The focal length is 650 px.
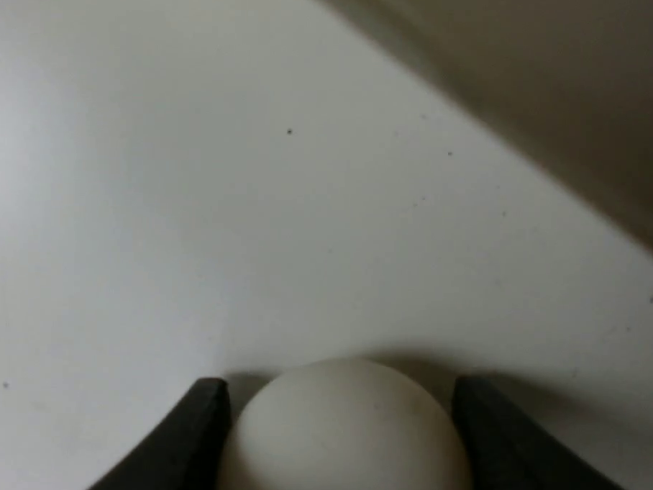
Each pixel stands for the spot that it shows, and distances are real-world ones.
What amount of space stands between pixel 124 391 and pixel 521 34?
93 millimetres

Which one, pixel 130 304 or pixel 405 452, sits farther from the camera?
pixel 130 304

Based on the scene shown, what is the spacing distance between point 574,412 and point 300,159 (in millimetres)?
66

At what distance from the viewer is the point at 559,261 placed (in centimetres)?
11.5

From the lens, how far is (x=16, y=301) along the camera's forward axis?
11.7cm

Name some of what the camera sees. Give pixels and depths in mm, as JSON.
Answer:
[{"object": "table tennis ball", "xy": [344, 433], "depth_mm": 91}, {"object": "taupe bin", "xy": [598, 95], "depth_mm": 112}]

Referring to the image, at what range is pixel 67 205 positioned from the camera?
115mm

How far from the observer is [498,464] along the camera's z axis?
3.49 inches

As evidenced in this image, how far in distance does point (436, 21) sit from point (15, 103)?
0.243 ft

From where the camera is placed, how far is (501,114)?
112mm

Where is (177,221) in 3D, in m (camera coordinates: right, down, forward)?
(-0.026, -0.004, 0.115)

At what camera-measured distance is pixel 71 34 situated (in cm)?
11.1

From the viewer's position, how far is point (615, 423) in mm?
118

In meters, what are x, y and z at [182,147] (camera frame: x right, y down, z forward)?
(-0.025, -0.017, 0.113)

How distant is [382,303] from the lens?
115 mm
